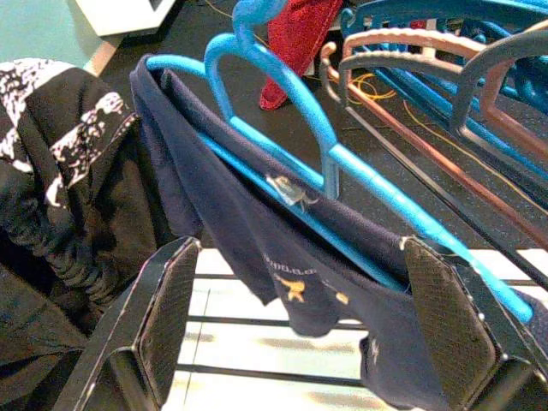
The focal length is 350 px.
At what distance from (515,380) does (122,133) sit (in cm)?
37.1

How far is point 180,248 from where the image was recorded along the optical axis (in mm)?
95

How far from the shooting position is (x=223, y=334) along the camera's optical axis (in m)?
0.891

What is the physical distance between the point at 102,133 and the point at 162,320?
0.331 m

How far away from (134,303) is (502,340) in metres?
0.075

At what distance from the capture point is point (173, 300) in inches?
3.31

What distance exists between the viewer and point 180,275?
9.0 centimetres

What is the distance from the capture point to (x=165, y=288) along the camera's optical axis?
0.081 meters

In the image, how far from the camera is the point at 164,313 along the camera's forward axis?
79 millimetres

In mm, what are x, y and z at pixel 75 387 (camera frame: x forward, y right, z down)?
(62, -36, 33)

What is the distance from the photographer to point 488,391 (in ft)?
0.234

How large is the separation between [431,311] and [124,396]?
75 millimetres

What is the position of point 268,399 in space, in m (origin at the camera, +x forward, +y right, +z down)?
(0.801, -0.022, 0.456)

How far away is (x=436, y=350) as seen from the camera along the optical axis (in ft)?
0.288

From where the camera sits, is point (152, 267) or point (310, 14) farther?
point (310, 14)

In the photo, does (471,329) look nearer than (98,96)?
Yes

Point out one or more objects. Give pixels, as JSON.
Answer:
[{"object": "navy shirt", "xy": [282, 257]}]

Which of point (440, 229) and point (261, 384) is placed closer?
point (440, 229)
